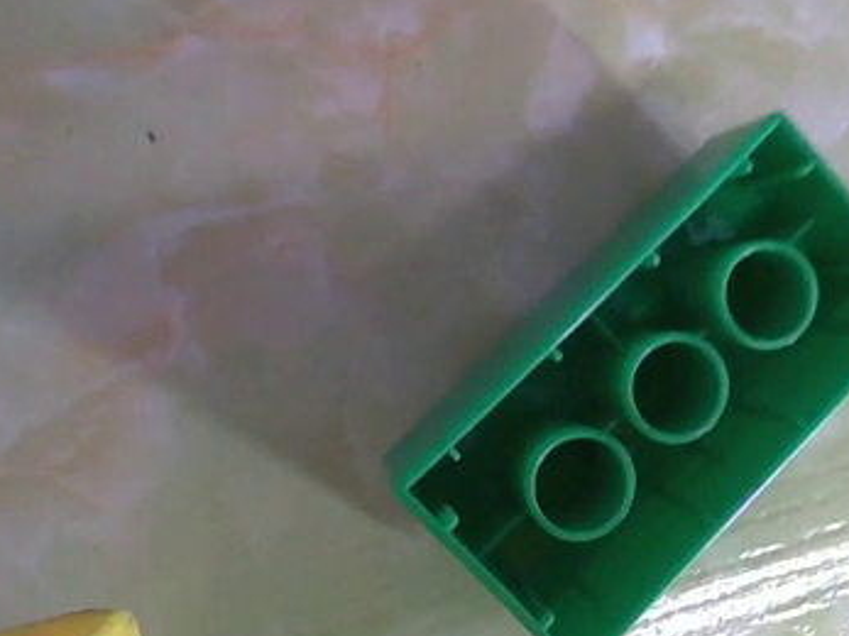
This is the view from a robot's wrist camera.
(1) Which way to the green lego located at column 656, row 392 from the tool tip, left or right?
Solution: right
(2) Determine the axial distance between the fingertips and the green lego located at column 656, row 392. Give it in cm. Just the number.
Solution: 3.4
